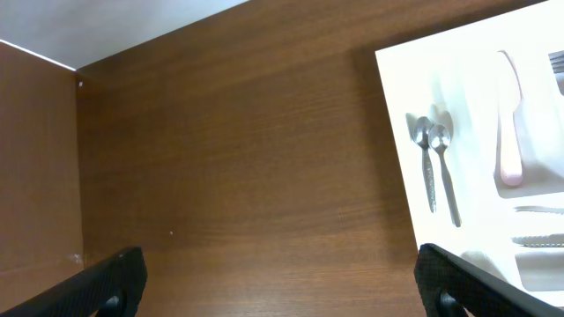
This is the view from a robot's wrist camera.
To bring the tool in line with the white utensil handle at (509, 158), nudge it right.
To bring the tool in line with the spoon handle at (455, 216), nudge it right.
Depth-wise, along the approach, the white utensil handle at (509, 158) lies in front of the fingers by 25.9 cm.
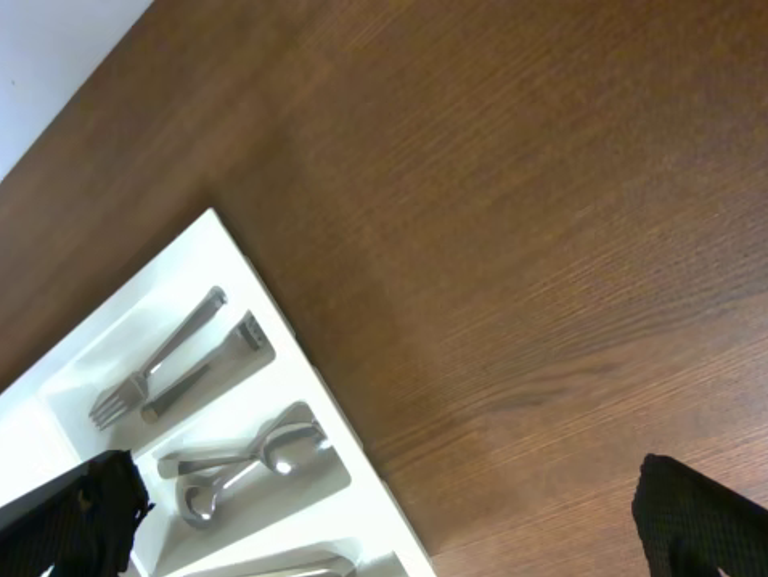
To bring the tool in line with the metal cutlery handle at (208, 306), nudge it left.
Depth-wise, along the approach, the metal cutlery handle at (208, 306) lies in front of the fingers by 31.3 cm.
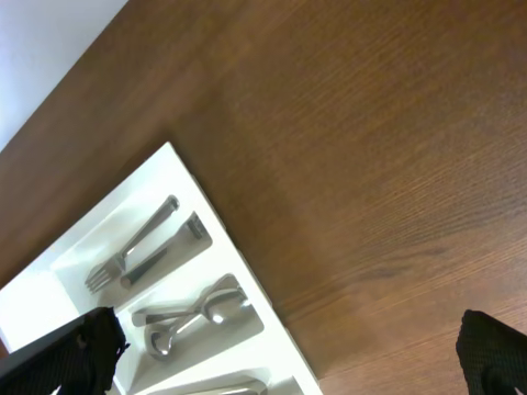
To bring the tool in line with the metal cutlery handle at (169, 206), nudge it left.
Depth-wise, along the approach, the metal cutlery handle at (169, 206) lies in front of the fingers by 31.2 cm.
